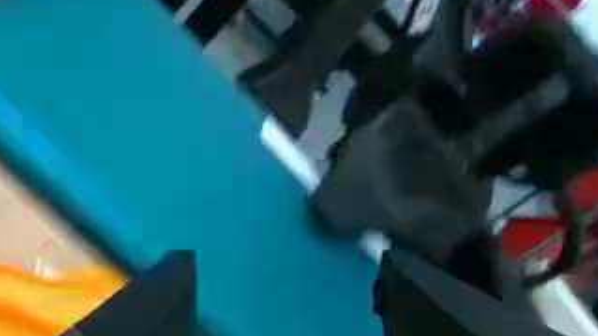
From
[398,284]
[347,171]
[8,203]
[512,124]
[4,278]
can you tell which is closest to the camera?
[398,284]

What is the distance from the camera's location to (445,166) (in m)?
0.238

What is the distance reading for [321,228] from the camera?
201 mm

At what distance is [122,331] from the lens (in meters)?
0.070

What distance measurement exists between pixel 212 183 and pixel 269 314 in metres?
0.041

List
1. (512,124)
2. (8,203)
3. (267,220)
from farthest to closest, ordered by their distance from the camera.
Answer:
(8,203)
(512,124)
(267,220)

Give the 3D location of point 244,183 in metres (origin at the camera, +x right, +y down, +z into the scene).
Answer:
(-0.017, 0.005, 0.186)

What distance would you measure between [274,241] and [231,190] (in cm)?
2.0

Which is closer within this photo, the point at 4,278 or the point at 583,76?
the point at 583,76

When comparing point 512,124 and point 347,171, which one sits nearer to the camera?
point 347,171

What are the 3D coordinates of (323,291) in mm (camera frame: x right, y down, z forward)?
(7, 37, 183)

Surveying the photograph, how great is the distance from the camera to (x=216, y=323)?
0.148 meters

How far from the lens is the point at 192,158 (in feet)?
0.575

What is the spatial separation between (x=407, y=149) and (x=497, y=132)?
36 millimetres

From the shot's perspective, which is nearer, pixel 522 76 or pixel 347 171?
pixel 347 171

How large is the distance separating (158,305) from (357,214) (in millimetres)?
129

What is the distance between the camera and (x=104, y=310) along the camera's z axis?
7.7 cm

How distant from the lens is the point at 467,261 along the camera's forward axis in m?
0.270

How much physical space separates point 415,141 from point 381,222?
0.046 m

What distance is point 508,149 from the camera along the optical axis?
0.821ft

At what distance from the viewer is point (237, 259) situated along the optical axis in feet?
0.540

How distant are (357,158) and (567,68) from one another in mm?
90

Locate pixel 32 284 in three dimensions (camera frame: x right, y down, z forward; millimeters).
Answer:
(-176, 77, 385)
